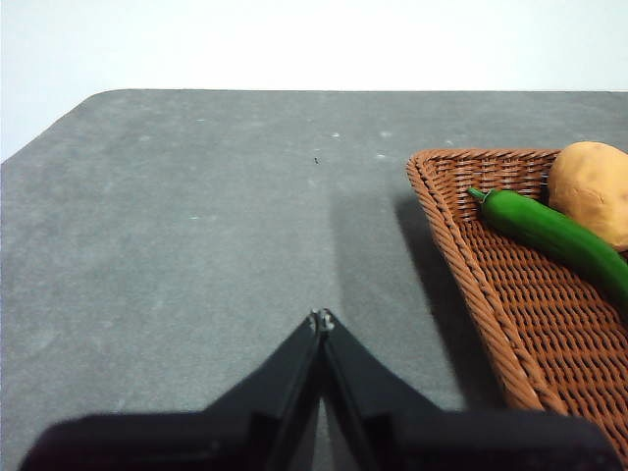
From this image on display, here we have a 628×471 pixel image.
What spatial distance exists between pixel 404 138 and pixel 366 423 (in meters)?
0.530

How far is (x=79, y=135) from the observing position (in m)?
0.551

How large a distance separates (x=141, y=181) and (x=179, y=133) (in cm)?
13.1

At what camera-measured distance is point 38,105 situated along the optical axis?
0.705 m

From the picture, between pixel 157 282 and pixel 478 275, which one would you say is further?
pixel 157 282

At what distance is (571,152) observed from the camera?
34.9 centimetres

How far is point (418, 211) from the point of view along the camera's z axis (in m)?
0.415

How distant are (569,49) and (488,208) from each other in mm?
542

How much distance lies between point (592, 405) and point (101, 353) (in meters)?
0.273

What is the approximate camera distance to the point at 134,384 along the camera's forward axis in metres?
0.249

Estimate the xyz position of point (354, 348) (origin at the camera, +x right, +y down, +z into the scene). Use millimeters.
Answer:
(8, 27, 105)

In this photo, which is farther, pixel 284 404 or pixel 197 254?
pixel 197 254

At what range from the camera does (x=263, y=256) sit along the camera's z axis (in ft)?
1.156

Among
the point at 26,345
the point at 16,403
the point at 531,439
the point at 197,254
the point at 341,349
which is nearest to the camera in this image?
the point at 531,439

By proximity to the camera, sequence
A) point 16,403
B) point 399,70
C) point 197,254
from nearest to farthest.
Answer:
point 16,403 < point 197,254 < point 399,70

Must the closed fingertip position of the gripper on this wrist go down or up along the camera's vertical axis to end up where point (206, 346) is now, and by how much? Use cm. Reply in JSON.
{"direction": "down", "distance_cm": 4.1}

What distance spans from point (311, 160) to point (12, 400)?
0.355 m

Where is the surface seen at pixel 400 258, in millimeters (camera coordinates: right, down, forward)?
(63, 18, 354)

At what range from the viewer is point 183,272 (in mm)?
333

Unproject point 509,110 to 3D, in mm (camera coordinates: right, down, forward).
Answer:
(280, -187, 666)

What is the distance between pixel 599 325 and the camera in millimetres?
276

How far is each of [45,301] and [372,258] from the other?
0.768ft

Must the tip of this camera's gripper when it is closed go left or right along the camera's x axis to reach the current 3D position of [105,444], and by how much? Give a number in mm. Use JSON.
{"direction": "left", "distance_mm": 25}

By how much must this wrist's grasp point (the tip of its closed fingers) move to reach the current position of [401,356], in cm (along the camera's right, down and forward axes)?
(4.9, 4.6, 13.8)

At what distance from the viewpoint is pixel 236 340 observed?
279 millimetres

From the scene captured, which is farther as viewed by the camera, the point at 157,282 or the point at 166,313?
the point at 157,282

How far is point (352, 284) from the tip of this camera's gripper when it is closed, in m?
0.195
